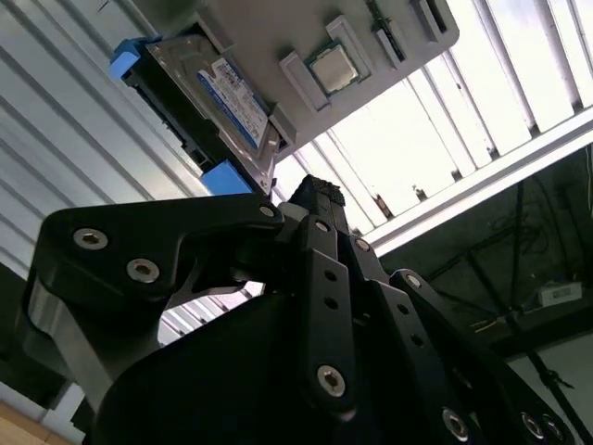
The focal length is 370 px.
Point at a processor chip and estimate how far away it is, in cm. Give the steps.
Location: (334, 68)
Edges: (323, 52), (344, 86)
Size in the image = √((344 − 323)² + (86 − 52)²) = 40 px
Real size ≈ 3.4 cm
Distance = focal length × real size ÷ size in the image = 370 × 3.4 ÷ 40 = 31.4 cm
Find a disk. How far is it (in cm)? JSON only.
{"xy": [218, 93], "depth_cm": 23.3}
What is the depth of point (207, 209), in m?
0.099
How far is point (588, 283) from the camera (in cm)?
145.7
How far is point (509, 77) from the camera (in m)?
0.329
